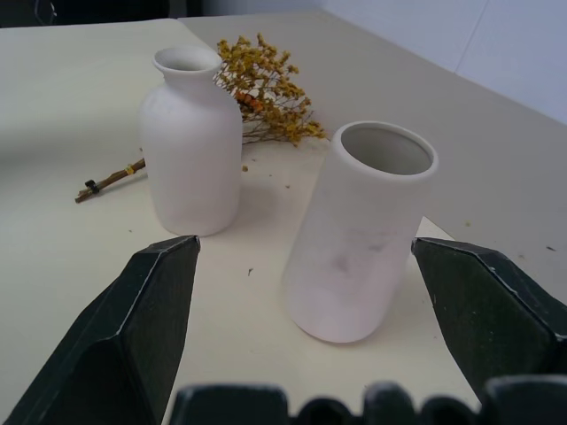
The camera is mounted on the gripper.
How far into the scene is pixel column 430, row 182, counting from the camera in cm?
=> 17.9 cm
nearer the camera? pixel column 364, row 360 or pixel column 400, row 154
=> pixel column 400, row 154
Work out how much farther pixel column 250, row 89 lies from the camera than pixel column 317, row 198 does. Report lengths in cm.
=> 21.8 cm
